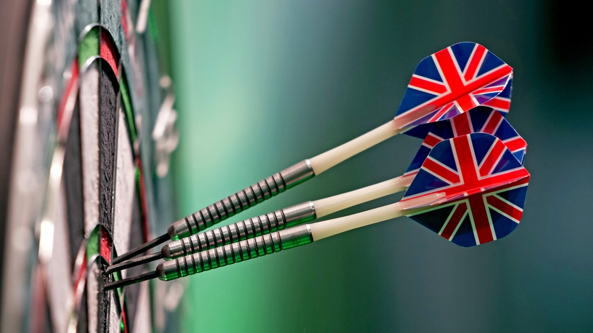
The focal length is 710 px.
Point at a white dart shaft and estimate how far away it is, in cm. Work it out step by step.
Position in the image: (369, 216)
Endpoints: (311, 233), (443, 196)
Apparent span = sqrt((443 - 311)^2 + (233 - 196)^2) = 137 px
True span ≈ 4.2 cm
Distance = focal length * true span / apparent span = 710 * 4.2 / 137 = 21.8 cm
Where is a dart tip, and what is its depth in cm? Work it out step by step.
Position in the image: (130, 280)
Endpoints: (103, 288), (157, 273)
Apparent span = sqrt((157 - 103)^2 + (288 - 273)^2) = 56 px
True span ≈ 1.7 cm
Distance = focal length * true span / apparent span = 710 * 1.7 / 56 = 21.6 cm
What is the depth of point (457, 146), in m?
0.222
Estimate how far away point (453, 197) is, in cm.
22.3
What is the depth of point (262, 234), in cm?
21.2
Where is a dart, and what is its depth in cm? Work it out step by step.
Position in the image: (433, 198)
Endpoints: (104, 287), (528, 174)
Apparent span = sqrt((528 - 104)^2 + (287 - 174)^2) = 439 px
True span ≈ 13.9 cm
Distance = focal length * true span / apparent span = 710 * 13.9 / 439 = 22.5 cm
